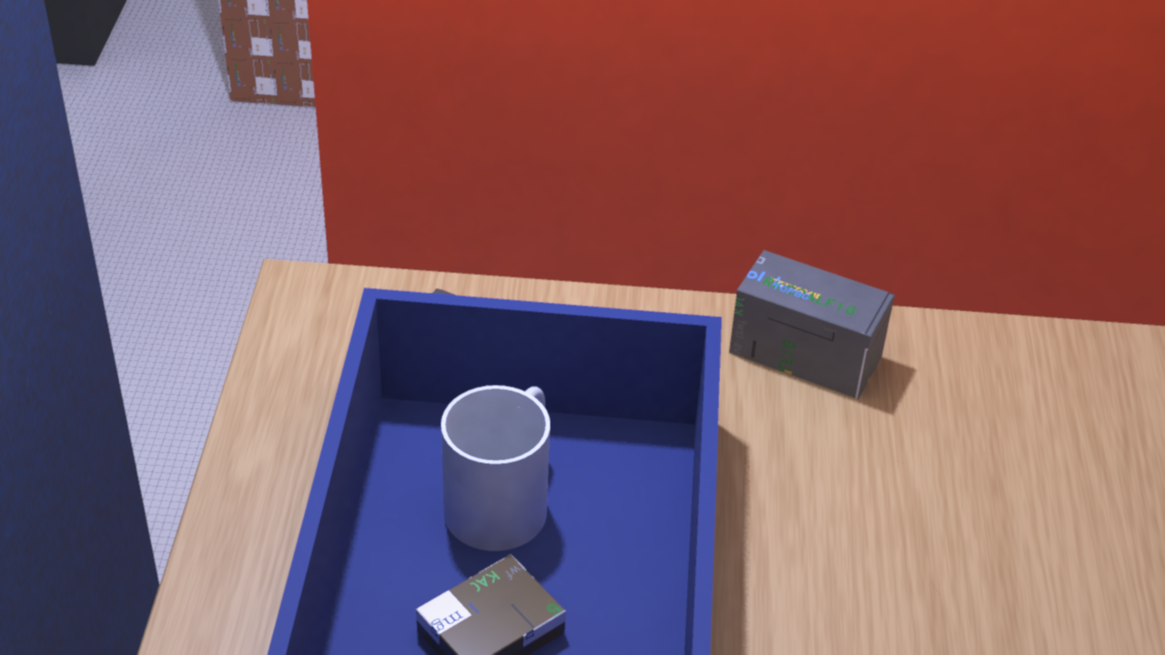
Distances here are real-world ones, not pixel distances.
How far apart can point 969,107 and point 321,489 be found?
906 millimetres

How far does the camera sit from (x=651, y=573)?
140.8cm

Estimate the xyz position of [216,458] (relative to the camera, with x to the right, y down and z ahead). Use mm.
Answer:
(-309, 111, 1486)

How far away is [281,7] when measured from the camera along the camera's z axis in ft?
9.275

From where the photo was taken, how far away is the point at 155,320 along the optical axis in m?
2.558

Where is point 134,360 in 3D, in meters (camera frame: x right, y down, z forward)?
(-0.636, 0.047, 2.496)

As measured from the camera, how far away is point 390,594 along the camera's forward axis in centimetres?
138.3

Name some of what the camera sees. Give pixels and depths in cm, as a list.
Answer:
- box (810, 323): 153.7 cm

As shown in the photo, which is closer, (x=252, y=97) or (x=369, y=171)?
(x=369, y=171)

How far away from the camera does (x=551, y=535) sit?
1433mm

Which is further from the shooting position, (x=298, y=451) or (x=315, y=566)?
(x=298, y=451)

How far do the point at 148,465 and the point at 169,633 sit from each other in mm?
1034

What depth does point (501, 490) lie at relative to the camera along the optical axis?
1.371 m

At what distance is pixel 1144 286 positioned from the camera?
6.642ft

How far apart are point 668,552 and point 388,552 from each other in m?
0.226

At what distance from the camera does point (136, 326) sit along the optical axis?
2.549 metres

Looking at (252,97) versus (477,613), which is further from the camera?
(252,97)

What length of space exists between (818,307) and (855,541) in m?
0.216
